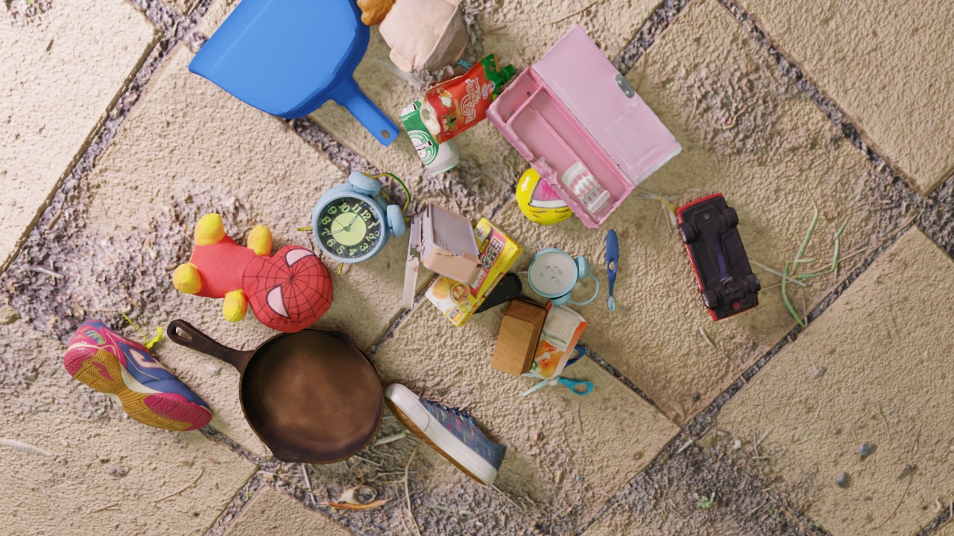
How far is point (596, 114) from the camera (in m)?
0.923
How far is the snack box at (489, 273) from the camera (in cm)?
101.9
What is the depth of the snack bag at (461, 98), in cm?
92.6
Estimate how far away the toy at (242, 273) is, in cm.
98.7
